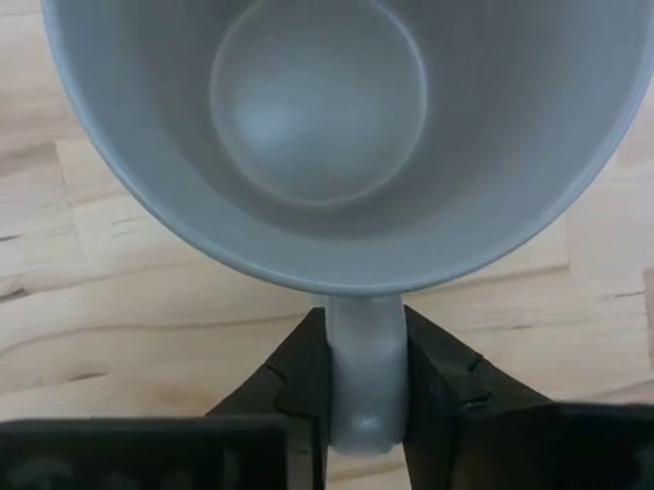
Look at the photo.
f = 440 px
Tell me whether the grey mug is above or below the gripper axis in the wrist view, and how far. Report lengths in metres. 0.043 m up
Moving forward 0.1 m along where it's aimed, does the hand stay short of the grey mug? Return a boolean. False
